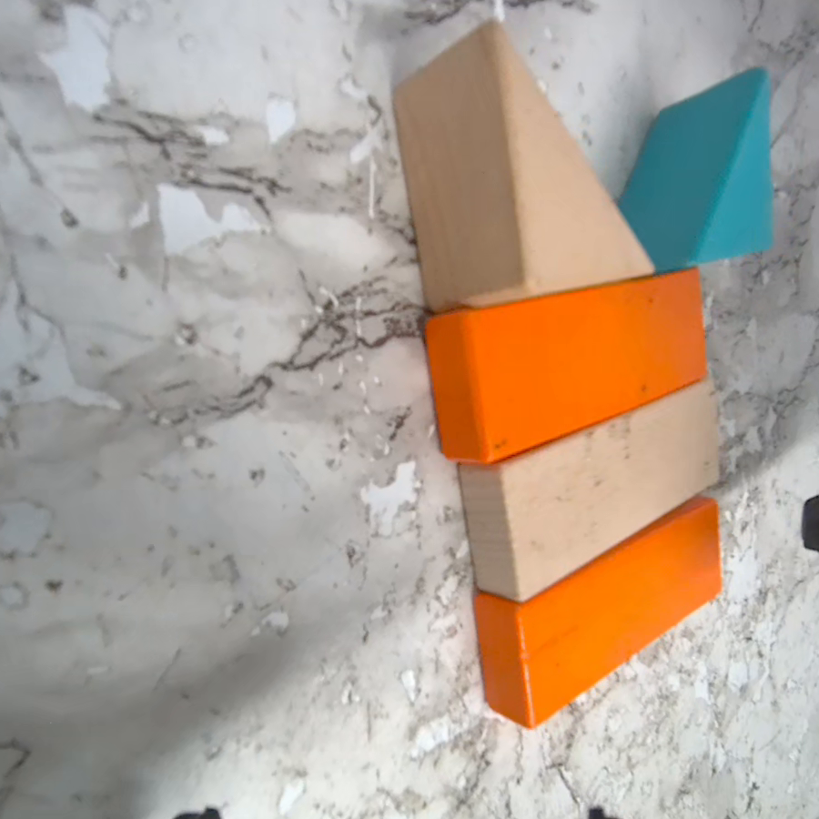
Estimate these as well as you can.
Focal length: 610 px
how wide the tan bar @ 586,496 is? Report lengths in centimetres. Around 3.0cm across.
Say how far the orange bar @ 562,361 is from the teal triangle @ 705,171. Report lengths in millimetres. Looks like 58mm.
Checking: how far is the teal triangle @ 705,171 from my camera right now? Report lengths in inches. It's 5.7in away.
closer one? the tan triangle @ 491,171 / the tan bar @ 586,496 Should be the tan triangle.
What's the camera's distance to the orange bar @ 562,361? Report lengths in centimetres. About 13.4cm.
